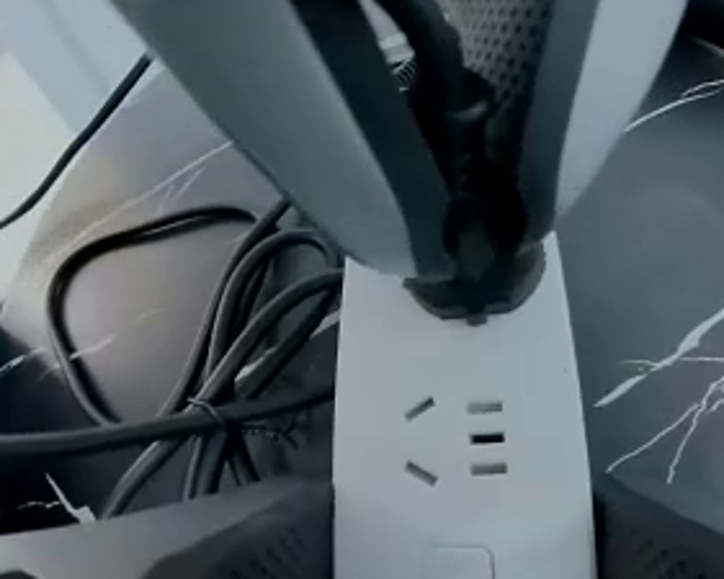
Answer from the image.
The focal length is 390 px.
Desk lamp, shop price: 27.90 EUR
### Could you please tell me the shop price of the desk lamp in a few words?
27.90 EUR

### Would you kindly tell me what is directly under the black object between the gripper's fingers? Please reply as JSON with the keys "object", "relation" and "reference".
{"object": "white power strip", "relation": "under", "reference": "black plug"}

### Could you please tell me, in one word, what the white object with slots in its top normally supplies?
Electricity

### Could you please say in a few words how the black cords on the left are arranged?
Looped and bundled together

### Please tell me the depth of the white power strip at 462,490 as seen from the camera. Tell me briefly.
6.1 cm.

